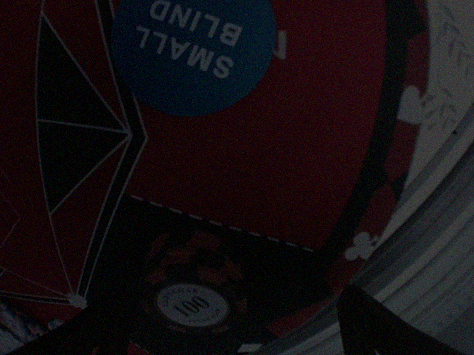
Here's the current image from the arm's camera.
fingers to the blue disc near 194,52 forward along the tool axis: 1.1 cm
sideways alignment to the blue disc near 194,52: left: 1.2 cm
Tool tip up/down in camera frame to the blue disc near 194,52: up
